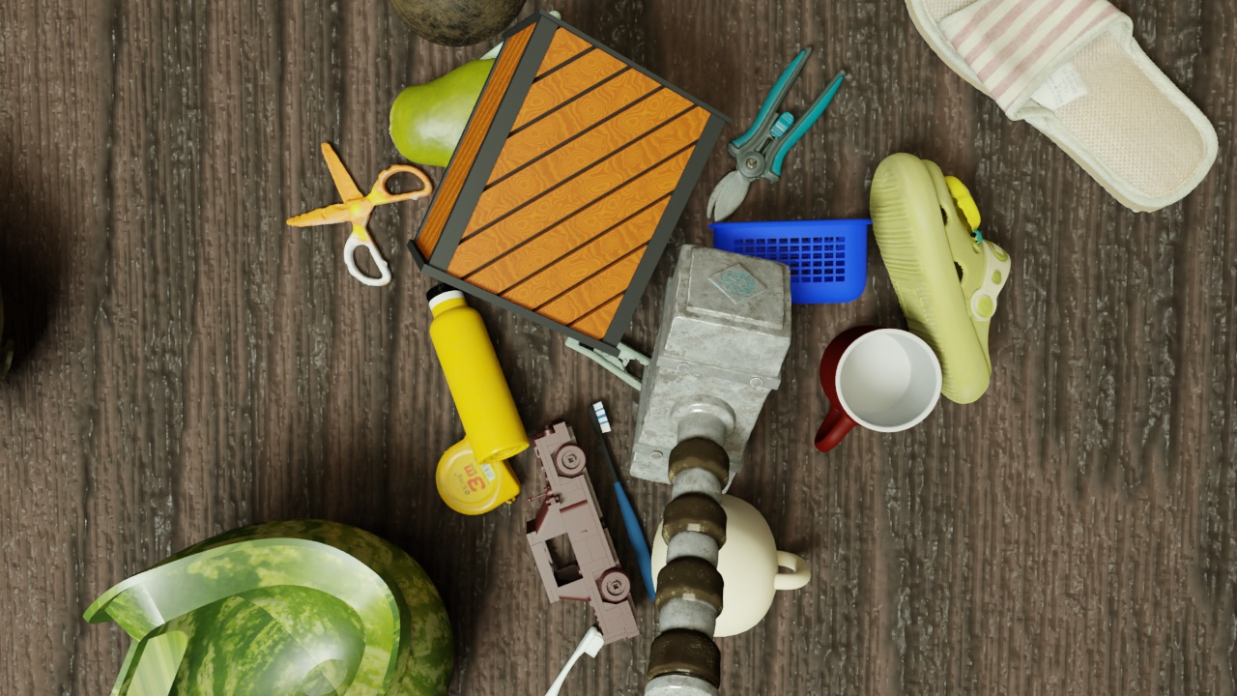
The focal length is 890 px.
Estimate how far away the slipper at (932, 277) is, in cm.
64.5
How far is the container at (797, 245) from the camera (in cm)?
65.1
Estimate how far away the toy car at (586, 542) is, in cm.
69.0
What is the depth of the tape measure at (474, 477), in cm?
71.6
